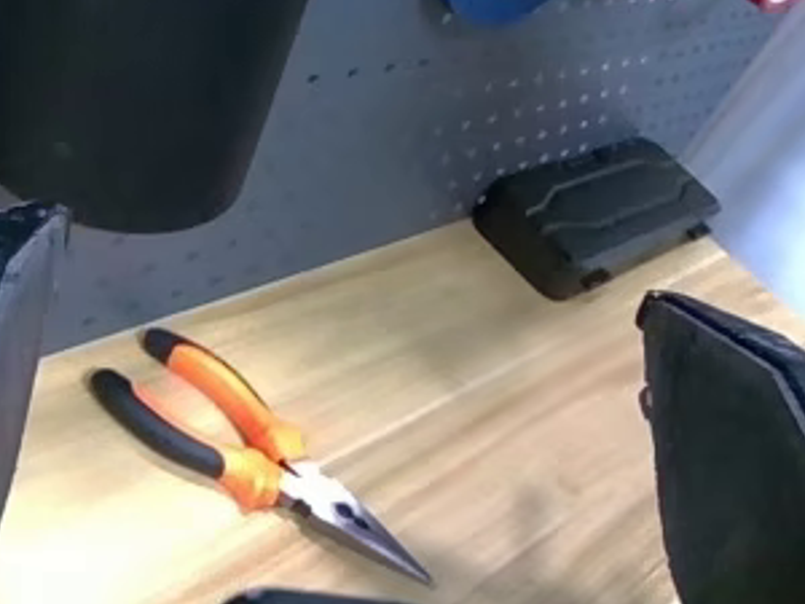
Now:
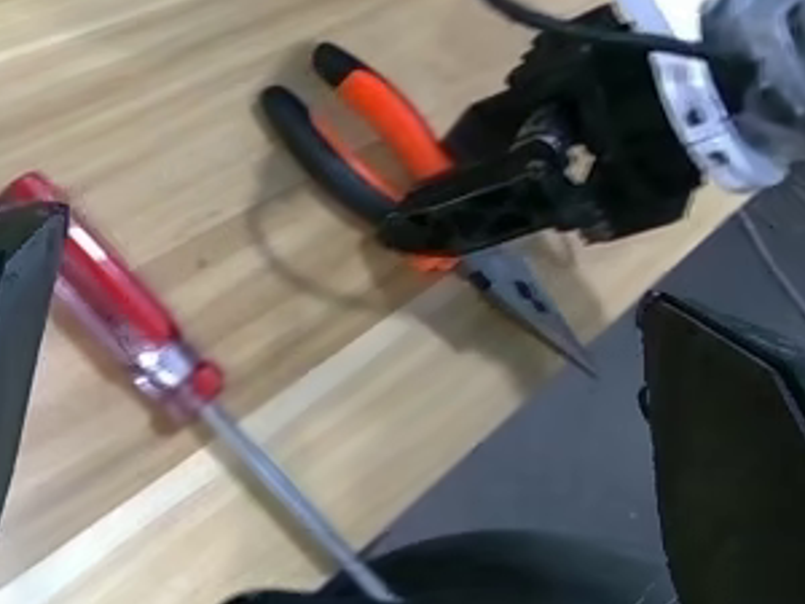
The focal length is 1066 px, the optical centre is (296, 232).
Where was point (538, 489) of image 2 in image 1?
out of view
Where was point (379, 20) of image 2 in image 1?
[508, 446]
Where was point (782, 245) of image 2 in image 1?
out of view
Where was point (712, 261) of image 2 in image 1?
out of view
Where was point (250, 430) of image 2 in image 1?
out of view
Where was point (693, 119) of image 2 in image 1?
hidden
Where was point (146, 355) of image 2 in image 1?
out of view
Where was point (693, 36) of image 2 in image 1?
hidden
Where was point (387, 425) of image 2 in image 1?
out of view
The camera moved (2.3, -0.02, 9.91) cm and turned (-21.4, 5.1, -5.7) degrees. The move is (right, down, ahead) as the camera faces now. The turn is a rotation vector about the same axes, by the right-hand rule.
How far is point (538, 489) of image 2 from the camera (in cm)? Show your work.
In image 1: out of view, so can't triangulate
Depth ≈ 116.0 cm
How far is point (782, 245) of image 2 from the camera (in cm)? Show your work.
In image 1: out of view, so can't triangulate
Depth ≈ 159.6 cm
